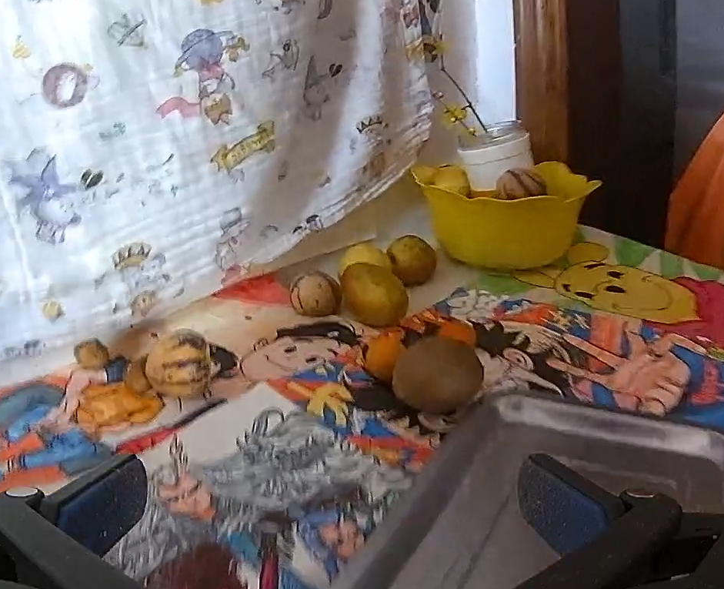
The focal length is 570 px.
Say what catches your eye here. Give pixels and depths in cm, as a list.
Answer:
- yellow bowl (502, 223): 57.7 cm
- brown kiwi (436, 373): 39.1 cm
- striped yellow melon (178, 363): 40.2 cm
- grey metal tray (495, 503): 31.0 cm

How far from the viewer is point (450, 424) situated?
0.39 meters

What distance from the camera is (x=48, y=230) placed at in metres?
0.38

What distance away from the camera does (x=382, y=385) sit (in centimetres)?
43.6

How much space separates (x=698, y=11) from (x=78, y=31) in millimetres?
816

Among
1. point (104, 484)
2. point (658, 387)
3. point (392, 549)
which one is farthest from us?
point (658, 387)

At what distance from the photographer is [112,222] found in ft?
1.36

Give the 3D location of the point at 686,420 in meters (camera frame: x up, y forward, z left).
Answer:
(-0.082, 0.338, -0.220)

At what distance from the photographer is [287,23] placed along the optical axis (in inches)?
18.73

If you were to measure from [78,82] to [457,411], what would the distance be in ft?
1.20

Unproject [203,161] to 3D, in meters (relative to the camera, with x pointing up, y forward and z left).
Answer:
(0.111, 0.457, 0.130)

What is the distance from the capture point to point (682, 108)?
2.482 feet

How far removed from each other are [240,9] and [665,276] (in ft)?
1.73

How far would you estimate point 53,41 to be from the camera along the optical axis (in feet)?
1.12

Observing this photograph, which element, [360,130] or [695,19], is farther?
[695,19]

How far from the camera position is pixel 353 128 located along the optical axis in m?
0.59

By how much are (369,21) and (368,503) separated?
48.2 cm
